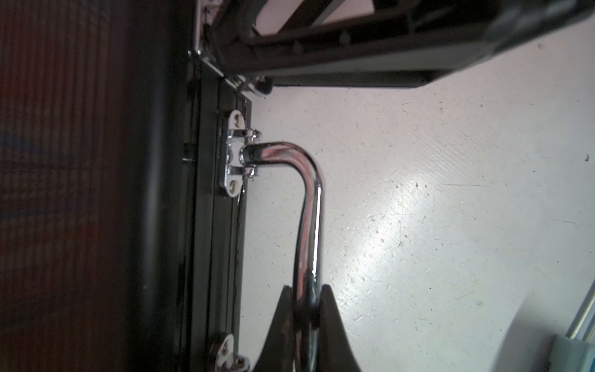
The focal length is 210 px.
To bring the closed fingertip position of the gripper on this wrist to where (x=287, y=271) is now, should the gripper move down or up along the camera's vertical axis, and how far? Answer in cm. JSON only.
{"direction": "down", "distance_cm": 2.4}

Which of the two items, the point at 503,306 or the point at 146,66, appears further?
the point at 503,306

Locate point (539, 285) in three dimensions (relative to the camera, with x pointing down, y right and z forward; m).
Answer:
(0.098, 0.246, 0.212)

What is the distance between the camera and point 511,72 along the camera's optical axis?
0.699ft

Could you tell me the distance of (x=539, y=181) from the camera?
0.703ft

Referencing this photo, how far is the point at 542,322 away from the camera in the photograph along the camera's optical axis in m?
0.212

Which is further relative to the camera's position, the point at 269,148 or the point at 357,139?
the point at 357,139

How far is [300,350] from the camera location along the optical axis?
69 millimetres

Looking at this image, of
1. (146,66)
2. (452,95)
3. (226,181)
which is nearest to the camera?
(146,66)

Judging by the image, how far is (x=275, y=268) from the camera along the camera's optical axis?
187 millimetres

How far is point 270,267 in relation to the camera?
0.186 metres

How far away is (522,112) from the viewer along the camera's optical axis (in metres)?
0.214

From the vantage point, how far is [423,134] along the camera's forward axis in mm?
203

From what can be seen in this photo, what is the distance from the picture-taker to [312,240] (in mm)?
83

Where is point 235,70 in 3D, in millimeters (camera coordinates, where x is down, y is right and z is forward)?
(-41, -24, 80)

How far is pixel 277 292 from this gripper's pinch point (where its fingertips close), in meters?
0.102

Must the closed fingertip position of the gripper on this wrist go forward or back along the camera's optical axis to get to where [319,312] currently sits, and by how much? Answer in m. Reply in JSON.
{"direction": "back", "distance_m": 0.024}

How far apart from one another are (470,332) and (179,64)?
0.997 ft

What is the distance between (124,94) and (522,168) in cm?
31.9

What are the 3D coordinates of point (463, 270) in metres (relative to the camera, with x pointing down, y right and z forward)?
(0.081, 0.162, 0.205)

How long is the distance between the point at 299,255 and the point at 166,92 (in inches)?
2.76

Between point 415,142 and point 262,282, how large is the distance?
0.189m

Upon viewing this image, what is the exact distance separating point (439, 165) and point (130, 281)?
0.240m

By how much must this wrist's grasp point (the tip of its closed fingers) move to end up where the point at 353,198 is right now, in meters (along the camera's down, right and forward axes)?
(-0.037, 0.051, 0.100)

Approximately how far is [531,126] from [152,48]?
0.324 metres

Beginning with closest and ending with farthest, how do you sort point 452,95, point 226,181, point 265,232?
point 226,181
point 265,232
point 452,95
